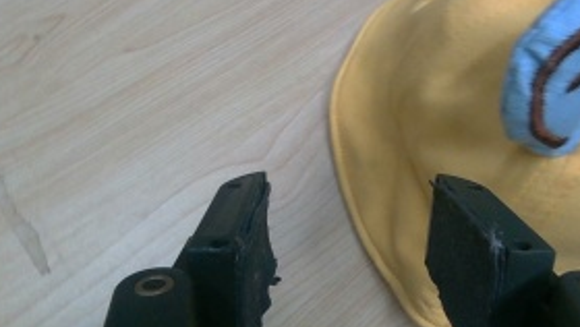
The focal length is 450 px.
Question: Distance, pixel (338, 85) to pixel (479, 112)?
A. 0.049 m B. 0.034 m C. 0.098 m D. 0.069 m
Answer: C

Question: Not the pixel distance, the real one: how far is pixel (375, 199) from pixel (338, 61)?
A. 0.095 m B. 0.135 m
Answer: A

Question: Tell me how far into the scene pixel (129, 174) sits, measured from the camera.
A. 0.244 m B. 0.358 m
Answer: A

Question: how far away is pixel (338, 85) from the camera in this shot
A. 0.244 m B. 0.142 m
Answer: A

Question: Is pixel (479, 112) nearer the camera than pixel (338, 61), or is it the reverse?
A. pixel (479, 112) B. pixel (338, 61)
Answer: A

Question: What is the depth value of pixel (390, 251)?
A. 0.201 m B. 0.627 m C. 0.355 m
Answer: A

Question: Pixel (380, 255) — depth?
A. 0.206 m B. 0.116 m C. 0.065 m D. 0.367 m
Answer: A

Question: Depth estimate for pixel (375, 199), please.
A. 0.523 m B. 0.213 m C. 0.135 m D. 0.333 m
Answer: B

